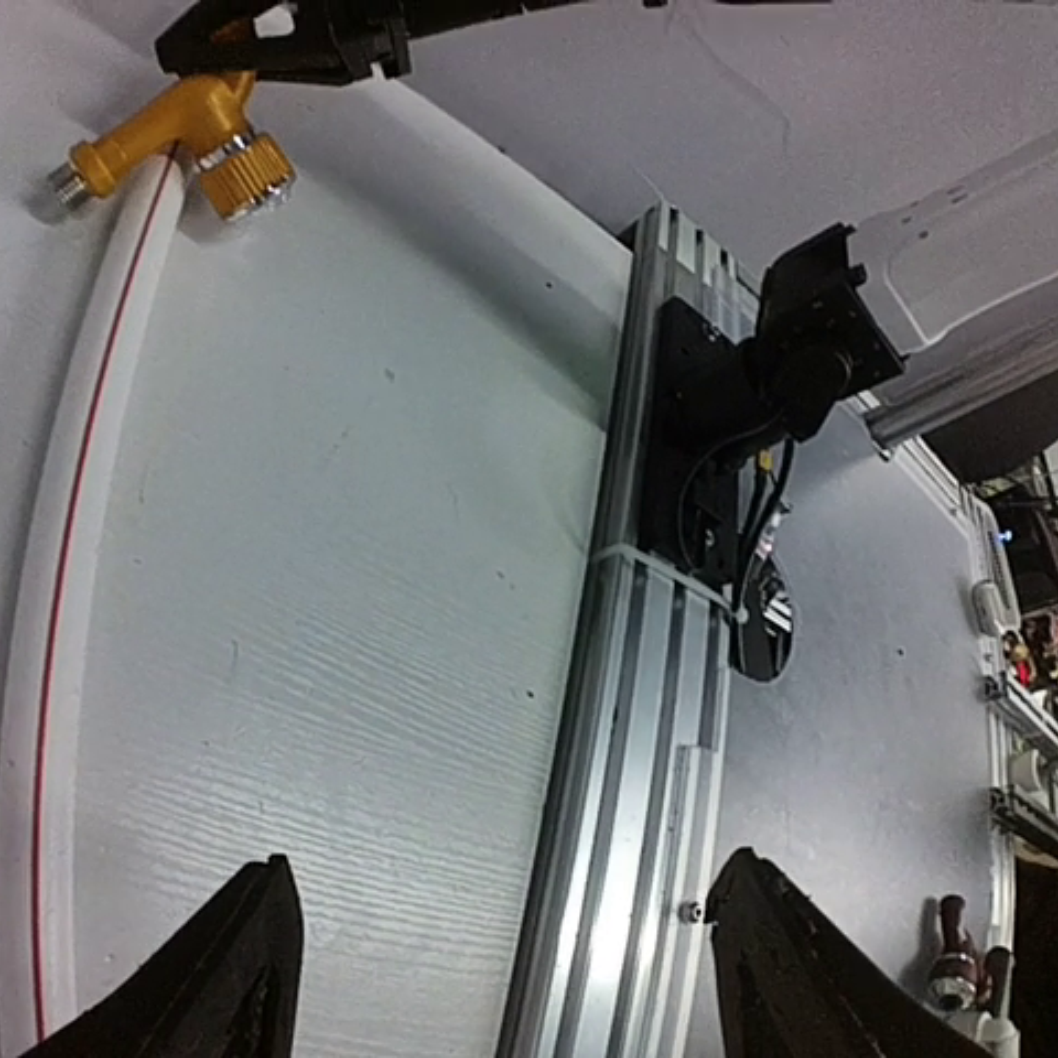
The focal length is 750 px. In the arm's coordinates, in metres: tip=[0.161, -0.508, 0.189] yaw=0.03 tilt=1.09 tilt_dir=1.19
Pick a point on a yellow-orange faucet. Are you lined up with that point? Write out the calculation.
Yellow-orange faucet: pixel (243, 170)
Spot straight below the gripper: (197, 873)
Gap right in the picture ≈ -0.051 m, ignoring height (the point only appears right of the landing spot because of the viewpoint)
Gap up in the picture ≈ 0.269 m
Picture right, in the arm's axes = (cos(yaw), sin(yaw)) = (cos(0.03), sin(0.03)) = (1.000, 0.030)
Picture up, in the arm's axes = (-sin(yaw), cos(yaw)) = (-0.030, 1.000)
Move = gap right × picture right + gap up × picture up = -0.051 × (1.000, 0.030) + 0.269 × (-0.030, 1.000) = (-0.059, 0.267) m
Goal = tip + move = (0.161, -0.508) + (-0.059, 0.267) = (0.102, -0.241) m
Length of the move = √((-0.059)² + 0.267²) = 0.273 m
Lined up (within 0.02 m)? 0.273 ≥ 0.02, so no
